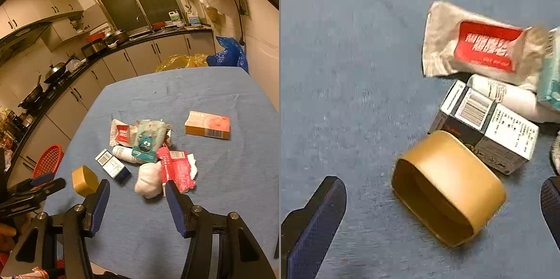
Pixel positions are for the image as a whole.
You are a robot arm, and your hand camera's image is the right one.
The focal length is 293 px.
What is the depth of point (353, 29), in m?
0.283
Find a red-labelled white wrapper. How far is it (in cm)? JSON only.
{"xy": [479, 47], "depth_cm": 26.4}
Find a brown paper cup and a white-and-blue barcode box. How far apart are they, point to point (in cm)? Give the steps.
Brown paper cup: pixel (448, 194), depth ≈ 14.6 cm
White-and-blue barcode box: pixel (489, 130), depth ≈ 21.0 cm
Difference across the image ≈ 4.1 cm
Depth difference = 21.0 − 14.6 = 6.4 cm
Distance = √(difference across the image² + depth difference²) = √(4.1² + 6.4²) = 7.6 cm
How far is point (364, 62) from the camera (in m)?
0.262
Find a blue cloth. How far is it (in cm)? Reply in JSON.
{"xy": [351, 22], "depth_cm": 28.7}
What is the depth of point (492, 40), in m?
0.262
